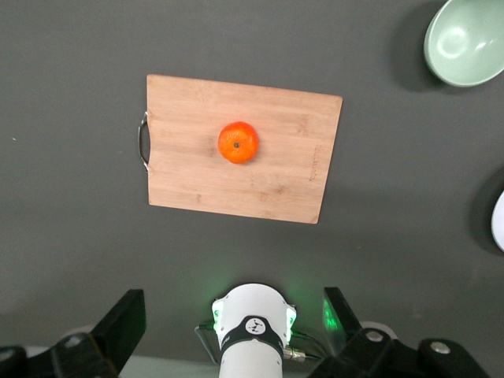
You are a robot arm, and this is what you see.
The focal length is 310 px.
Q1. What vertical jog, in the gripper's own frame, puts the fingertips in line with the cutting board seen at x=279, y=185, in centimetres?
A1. 3.9 cm up.

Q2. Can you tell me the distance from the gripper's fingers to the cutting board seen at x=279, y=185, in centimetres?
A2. Roughly 41.6 cm.

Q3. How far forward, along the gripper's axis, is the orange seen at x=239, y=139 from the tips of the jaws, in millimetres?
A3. Roughly 333 mm.

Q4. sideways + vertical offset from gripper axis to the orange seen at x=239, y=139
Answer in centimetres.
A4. 1.5 cm left, 11.7 cm up.

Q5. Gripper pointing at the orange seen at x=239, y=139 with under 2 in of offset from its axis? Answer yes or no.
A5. No.

